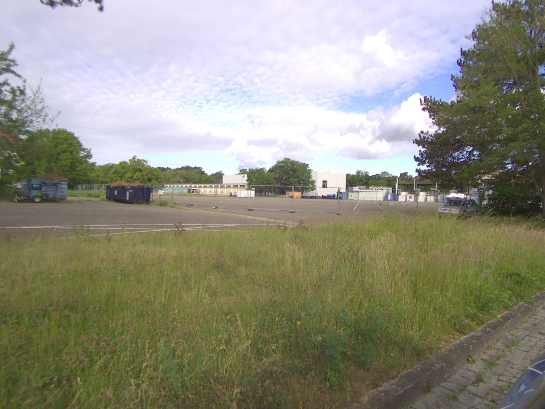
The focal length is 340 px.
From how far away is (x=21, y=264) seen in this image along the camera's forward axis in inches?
177

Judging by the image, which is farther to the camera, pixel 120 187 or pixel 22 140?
pixel 120 187

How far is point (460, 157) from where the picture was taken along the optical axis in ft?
106

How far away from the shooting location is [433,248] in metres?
6.13

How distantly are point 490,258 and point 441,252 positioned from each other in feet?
3.56

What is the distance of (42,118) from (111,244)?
2228 centimetres

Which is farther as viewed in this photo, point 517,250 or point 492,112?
point 492,112

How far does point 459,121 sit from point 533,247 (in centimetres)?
2346

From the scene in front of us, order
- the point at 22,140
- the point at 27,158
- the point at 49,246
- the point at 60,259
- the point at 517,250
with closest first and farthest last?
the point at 60,259
the point at 49,246
the point at 517,250
the point at 22,140
the point at 27,158

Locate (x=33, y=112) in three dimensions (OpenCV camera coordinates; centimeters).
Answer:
(-1728, -640, 2402)

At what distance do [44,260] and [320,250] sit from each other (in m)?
4.44

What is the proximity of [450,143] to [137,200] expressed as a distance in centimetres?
2801

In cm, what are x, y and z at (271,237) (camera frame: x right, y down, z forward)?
(-3, 72, 781)

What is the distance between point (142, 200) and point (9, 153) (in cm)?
1030

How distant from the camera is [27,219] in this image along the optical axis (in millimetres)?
11357

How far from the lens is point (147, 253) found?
18.4ft

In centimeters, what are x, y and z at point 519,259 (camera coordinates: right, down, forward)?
(449, 97, 624)

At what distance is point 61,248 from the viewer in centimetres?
565

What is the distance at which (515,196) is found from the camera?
21.7 meters

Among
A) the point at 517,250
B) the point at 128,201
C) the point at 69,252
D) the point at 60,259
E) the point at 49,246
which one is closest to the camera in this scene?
the point at 60,259

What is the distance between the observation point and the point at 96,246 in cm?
621

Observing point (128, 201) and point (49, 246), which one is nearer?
point (49, 246)

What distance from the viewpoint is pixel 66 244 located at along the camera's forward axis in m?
5.75
